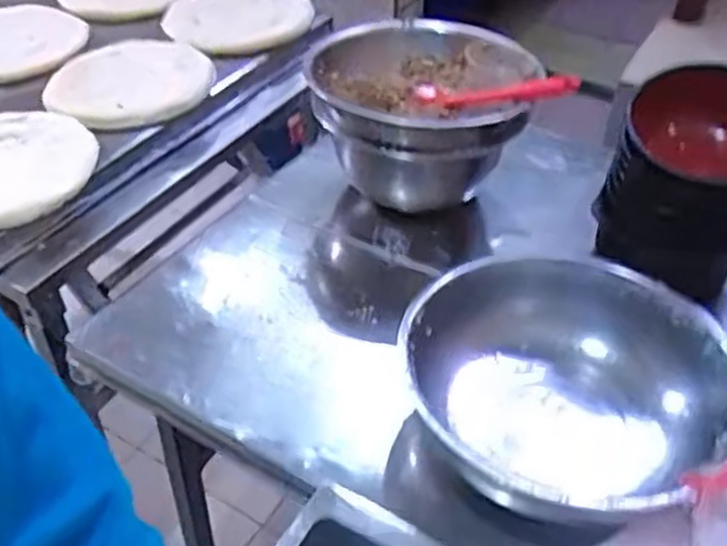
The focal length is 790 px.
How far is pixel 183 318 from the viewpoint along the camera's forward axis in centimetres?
74.3

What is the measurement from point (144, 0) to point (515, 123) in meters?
0.630

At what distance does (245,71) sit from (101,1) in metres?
0.294

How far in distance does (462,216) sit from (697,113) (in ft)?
0.832

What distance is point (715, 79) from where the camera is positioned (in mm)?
722

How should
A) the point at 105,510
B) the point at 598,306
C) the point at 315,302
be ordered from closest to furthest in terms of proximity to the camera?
the point at 105,510, the point at 598,306, the point at 315,302

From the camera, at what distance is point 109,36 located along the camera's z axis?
105.1 cm

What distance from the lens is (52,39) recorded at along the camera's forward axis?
101.8 cm

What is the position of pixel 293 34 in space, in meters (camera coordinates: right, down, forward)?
(-0.089, -0.303, 1.004)

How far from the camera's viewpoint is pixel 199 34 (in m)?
1.058

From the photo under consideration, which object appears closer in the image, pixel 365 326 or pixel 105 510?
pixel 105 510

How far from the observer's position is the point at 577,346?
71.1 cm

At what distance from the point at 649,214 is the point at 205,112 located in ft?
1.658

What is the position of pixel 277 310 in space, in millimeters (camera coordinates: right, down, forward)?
(-83, 36, 758)

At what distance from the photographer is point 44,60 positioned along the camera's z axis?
3.258 ft

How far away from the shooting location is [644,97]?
0.764 m

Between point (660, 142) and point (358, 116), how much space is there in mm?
298

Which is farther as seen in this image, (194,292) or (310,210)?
(310,210)

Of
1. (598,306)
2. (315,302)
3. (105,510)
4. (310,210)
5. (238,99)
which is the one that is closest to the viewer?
(105,510)

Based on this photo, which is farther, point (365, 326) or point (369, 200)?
point (369, 200)

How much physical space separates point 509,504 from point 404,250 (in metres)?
0.313

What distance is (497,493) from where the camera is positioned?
59.1 cm

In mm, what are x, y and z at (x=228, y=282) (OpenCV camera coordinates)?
(-136, 9, 784)
